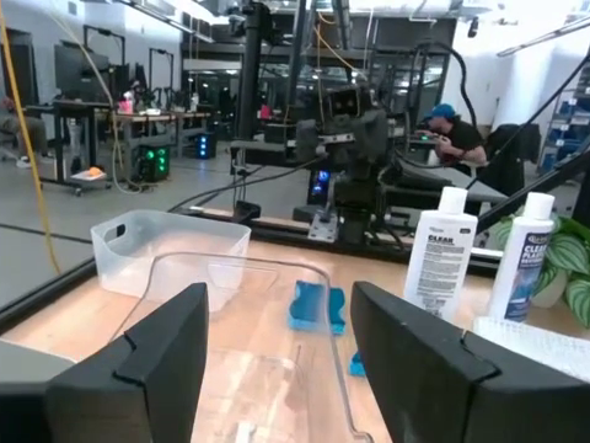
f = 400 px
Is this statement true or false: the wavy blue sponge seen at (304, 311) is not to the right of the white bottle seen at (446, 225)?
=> true
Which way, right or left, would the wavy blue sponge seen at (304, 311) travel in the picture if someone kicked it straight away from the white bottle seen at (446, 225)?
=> left
